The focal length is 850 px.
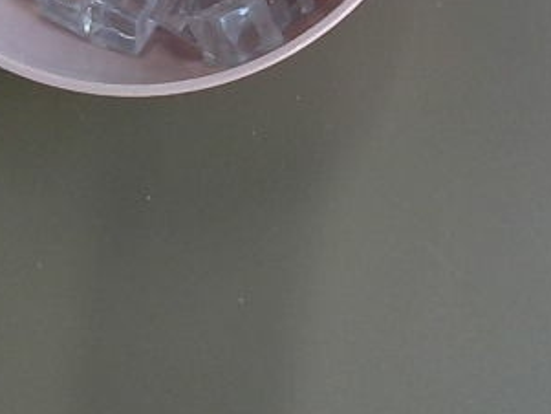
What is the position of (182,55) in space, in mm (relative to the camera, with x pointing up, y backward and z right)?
(55, -308, -34)

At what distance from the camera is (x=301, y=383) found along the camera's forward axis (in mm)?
361

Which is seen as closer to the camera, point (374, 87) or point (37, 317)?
point (374, 87)

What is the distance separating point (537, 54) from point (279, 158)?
11.6 cm

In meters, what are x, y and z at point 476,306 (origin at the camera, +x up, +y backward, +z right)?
(-0.041, -0.350, 0.083)

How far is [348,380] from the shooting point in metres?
0.358

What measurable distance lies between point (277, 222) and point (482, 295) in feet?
0.296

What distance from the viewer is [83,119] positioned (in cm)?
36.5

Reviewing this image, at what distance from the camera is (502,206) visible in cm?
34.6

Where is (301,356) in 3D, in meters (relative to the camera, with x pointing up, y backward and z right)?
(-0.062, -0.360, 0.011)

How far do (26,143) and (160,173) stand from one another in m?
0.058

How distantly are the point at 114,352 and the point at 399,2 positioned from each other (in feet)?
0.619

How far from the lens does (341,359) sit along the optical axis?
14.10 inches

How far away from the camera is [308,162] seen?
1.162ft

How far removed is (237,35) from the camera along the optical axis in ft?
0.968

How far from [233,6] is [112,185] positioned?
0.348 feet

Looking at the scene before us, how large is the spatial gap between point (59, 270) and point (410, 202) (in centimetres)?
15.0

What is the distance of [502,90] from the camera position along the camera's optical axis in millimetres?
342

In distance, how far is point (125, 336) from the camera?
0.368m
